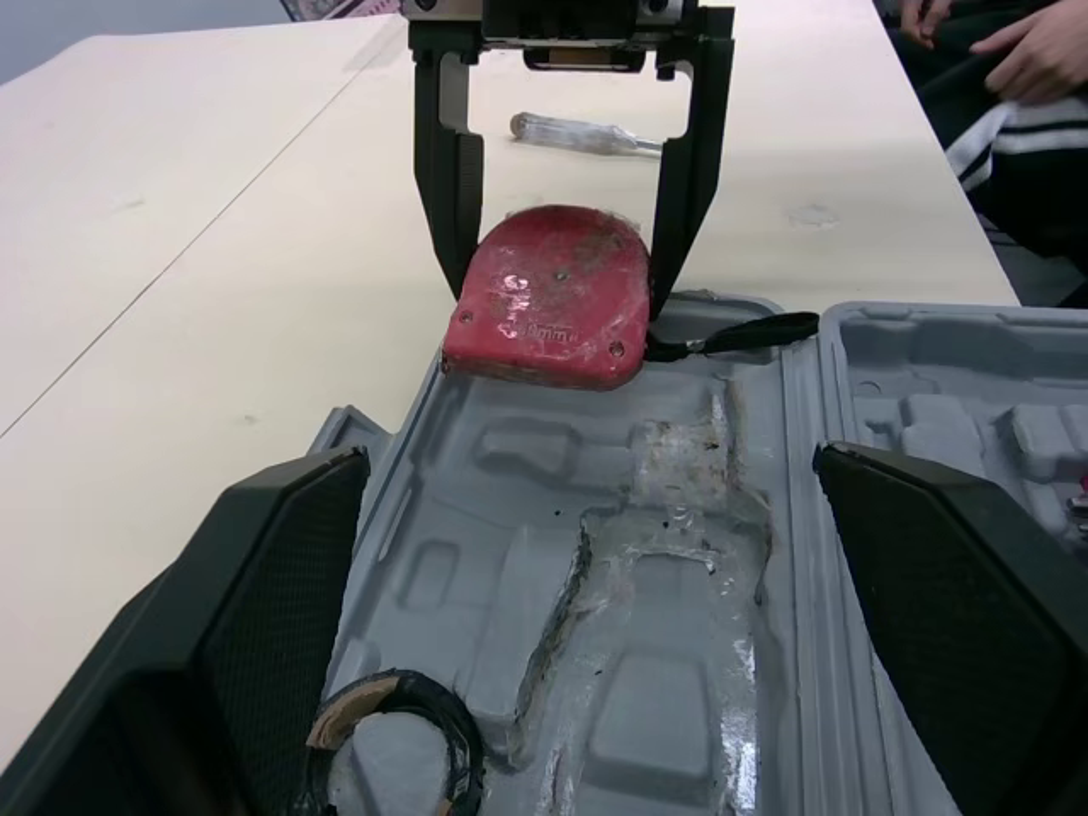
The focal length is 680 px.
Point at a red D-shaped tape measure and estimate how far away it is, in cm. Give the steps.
Position in the image: (548, 303)
Edge pixels: (462, 282), (649, 306)
Span in pixels = sqrt((649 - 462)^2 + (306 - 282)^2) = 189 px
True span: about 5.6 cm
Depth = focal length * true span / span in pixels = 680 * 5.6 / 189 = 20.1 cm
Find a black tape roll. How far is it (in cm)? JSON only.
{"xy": [402, 685], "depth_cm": 16.2}
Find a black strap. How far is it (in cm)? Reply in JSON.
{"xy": [747, 334], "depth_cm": 22.3}
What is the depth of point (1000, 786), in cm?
6.4
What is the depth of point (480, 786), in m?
0.149
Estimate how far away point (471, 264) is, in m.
0.208
